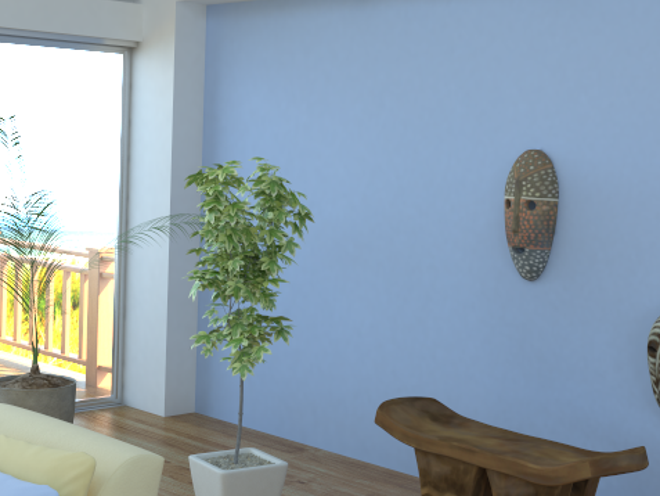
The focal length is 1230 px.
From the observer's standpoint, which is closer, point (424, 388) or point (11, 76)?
point (424, 388)

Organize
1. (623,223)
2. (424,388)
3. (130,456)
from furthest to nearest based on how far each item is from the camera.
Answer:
(424,388) > (623,223) > (130,456)

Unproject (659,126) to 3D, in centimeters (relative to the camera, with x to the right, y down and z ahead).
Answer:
(124, -45, 455)

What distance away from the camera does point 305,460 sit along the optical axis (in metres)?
5.77

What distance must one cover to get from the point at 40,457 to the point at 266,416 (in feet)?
10.3

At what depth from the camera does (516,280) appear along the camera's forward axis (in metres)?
5.08

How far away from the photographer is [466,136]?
17.2 ft

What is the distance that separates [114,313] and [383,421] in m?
2.68

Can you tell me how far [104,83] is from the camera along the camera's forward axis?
6.67 meters

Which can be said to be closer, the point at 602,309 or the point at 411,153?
the point at 602,309

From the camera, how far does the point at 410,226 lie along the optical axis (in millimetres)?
5514

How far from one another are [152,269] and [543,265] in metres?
2.49

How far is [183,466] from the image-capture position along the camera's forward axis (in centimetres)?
562

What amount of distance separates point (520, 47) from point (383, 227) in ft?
3.61

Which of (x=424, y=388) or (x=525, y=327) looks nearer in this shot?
(x=525, y=327)

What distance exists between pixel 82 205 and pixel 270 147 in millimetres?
1152

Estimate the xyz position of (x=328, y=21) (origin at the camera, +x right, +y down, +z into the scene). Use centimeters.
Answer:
(-1, -109, 586)

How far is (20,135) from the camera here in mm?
6363

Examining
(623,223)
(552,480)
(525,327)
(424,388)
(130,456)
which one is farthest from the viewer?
(424,388)

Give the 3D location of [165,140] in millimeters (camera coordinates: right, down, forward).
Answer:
(-873, -571, 6534)

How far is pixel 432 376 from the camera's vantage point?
5.44 meters

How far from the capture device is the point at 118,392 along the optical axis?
22.6 ft

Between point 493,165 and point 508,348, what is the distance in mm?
768
